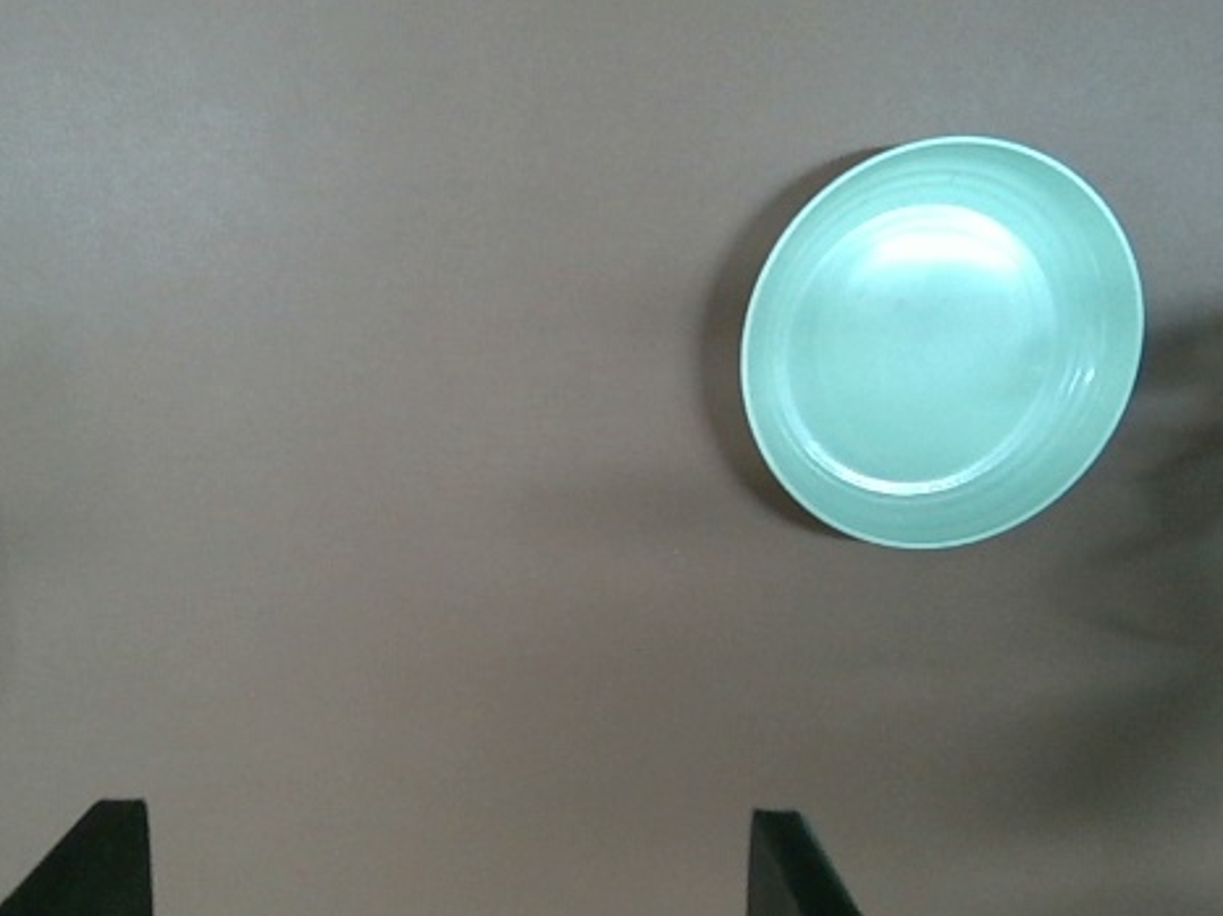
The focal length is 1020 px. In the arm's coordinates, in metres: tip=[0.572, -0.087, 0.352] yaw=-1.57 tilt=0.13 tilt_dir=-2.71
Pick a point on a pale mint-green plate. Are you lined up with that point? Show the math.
Pale mint-green plate: pixel (940, 350)
Going straight down, the gripper lands at: (457, 463)
Gap right in the image ≈ 0.243 m
Gap up in the image ≈ 0.053 m
Image right, in the arm's axes = (cos(yaw), sin(yaw)) = (cos(-1.57), sin(-1.57)) = (0.001, -1.000)
Image up, in the arm's axes = (-sin(yaw), cos(yaw)) = (1.000, 0.001)
Move = gap right × image right + gap up × image up = 0.243 × (0.001, -1.000) + 0.053 × (1.000, 0.001) = (0.053, -0.243) m
Target = tip + move = (0.572, -0.087) + (0.053, -0.243) = (0.625, -0.330) m
Distance to move = √(0.053² + (-0.243)²) = 0.249 m
Lined up (within 0.02 m)? 0.249 ≥ 0.02, so no
